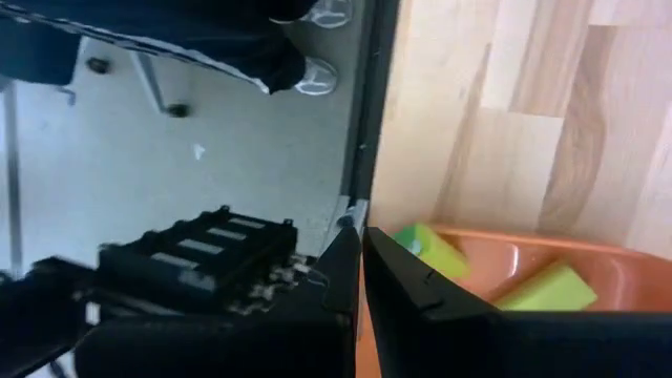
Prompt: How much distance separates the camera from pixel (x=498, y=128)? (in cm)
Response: 19.3 centimeters.

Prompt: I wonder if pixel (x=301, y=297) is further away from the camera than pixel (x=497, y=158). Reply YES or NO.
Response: NO.

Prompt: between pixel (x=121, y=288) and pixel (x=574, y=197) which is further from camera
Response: Pixel (x=121, y=288).

